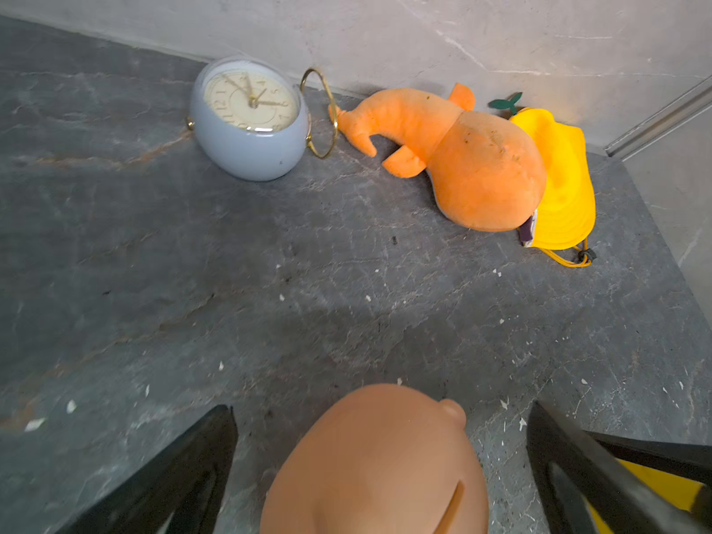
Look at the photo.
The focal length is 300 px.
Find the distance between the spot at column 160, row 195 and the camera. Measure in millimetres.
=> 230 mm from the camera.
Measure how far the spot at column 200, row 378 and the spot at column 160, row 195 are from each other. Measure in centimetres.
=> Somewhere around 13 cm.
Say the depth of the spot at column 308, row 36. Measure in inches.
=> The spot at column 308, row 36 sits about 12 in away.
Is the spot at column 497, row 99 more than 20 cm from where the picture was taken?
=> Yes.
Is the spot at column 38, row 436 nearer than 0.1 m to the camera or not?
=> No.
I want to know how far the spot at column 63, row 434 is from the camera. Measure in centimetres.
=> 17 cm.
